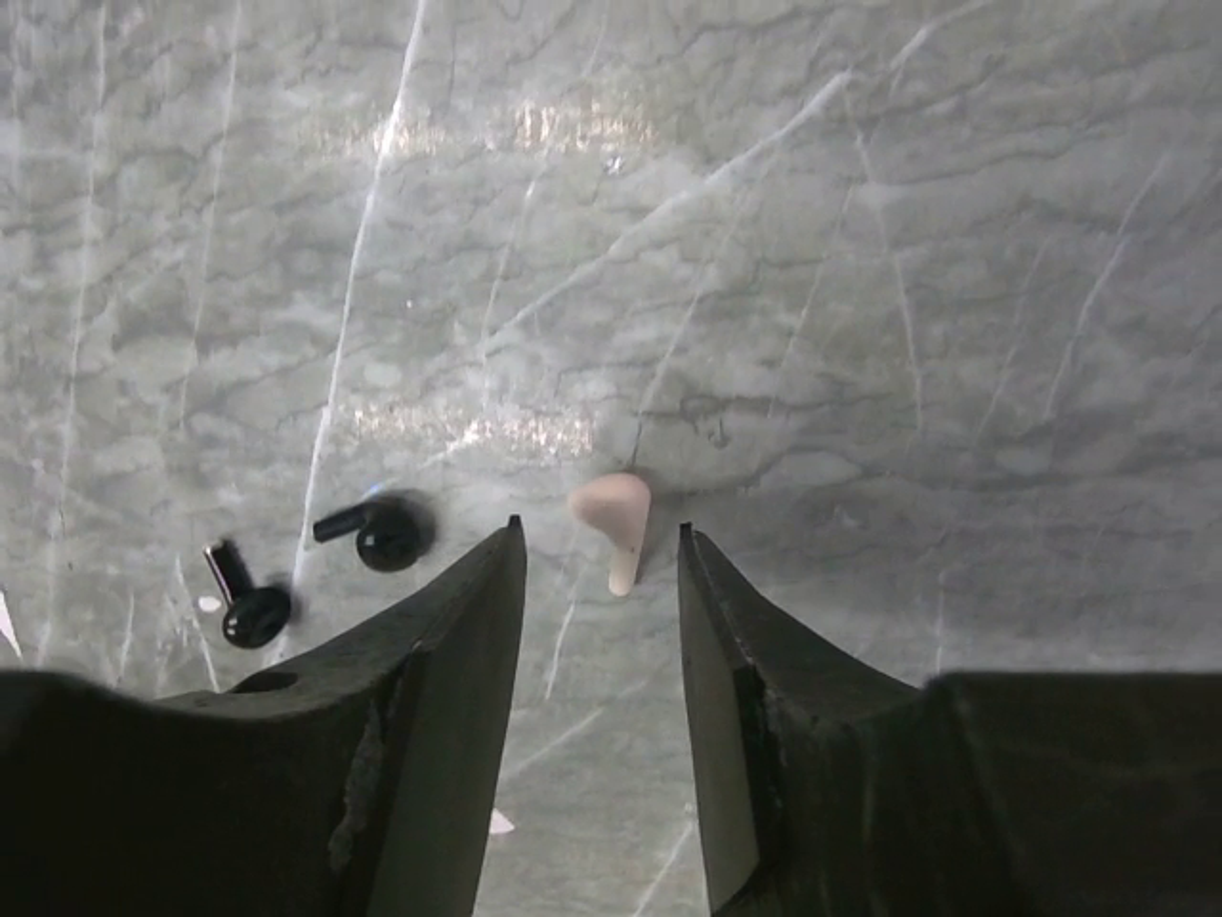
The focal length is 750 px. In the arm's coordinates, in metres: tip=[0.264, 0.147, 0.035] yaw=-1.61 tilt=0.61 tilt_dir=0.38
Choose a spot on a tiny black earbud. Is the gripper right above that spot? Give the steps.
Tiny black earbud: at (392, 526)
Where the gripper would land: (633, 500)
Offset right in the image ≈ -0.059 m
Offset up in the image ≈ -0.009 m
Image right, in the arm's axes = (cos(yaw), sin(yaw)) = (cos(-1.61), sin(-1.61)) = (-0.039, -0.999)
Image up, in the arm's axes = (-sin(yaw), cos(yaw)) = (0.999, -0.039)
Move = offset right × image right + offset up × image up = -0.059 × (-0.039, -0.999) + (-0.009) × (0.999, -0.039) = (-0.007, 0.059) m
Goal = tip + move = (0.264, 0.147) + (-0.007, 0.059) = (0.257, 0.206) m
Distance to move = √((-0.007)² + 0.059²) = 0.059 m
Lined up (within 0.02 m)? 0.059 ≥ 0.02, so no
